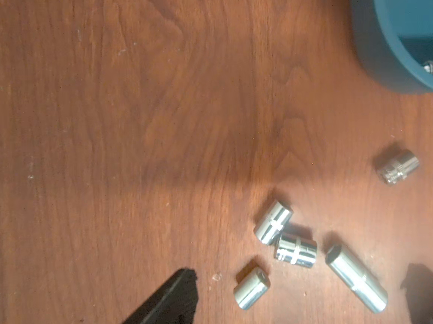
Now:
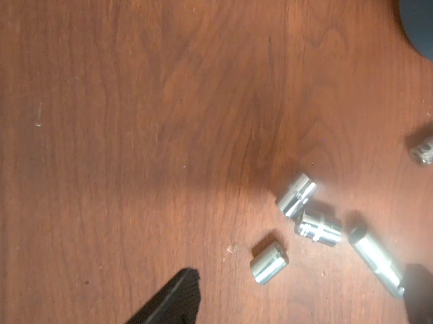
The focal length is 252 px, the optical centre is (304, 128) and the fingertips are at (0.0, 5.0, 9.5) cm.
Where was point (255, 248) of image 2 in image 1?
[239, 274]
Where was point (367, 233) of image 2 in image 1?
[342, 252]
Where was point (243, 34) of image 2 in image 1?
[215, 78]
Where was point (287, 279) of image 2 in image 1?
[271, 301]
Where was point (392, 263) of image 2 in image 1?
[367, 279]
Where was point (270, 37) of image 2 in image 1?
[240, 79]
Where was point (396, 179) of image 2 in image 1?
[367, 198]
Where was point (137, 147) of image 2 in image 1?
[122, 189]
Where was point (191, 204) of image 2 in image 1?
[175, 238]
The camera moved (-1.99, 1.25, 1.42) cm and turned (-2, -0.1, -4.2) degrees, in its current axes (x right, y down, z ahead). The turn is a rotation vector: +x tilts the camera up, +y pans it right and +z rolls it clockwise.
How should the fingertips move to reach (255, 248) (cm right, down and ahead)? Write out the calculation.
Same point in image 1: (239, 274)
Lens distortion: small
With the camera's turn undone = (239, 274) rotated by (2, 0.1, 4.2) degrees = (231, 257)
Parallax in x = 231 - 255 = -24 px
Pixels from centre = 231 - 304 = -73 px
Depth = (focal length * move right - pixels from centre * move ahead) / parallax = (252 * (-1.99) - (-73) * 1.42) / (-24) = (-501.48 - (-103.66)) / (-24) = -397.82 / (-24) = 16.6 cm
Right of the camera ≈ -3.2 cm
Down from the camera ≈ 7.3 cm
Offset = (right, down, depth) - fingertips = (-3.2, 7.3, 16.6) - (0.0, 5.0, 9.5) = (-3.2, 2.3, 7.1) cm
Would closing now pinch that exact spot? no
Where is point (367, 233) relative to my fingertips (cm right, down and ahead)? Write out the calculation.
Same point in image 1: (342, 252)
Lens distortion: small
With the camera's turn undone = (342, 252) rotated by (2, 0.1, 4.2) degrees = (333, 244)
Parallax in x = 333 - 367 = -34 px
Pixels from centre = 333 - 304 = 29 px
Depth = (focal length * move right - pixels from centre * move ahead) / parallax = (252 * (-1.99) - 29 * 1.42) / (-34) = (-501.48 - 41.18) / (-34) = -542.66 / (-34) = 16.0 cm
Right of the camera ≈ 4.0 cm
Down from the camera ≈ 6.2 cm
Offset = (right, down, depth) - fingertips = (4.0, 6.2, 16.0) - (0.0, 5.0, 9.5) = (4.0, 1.2, 6.5) cm
Would closing now pinch that exact spot? no
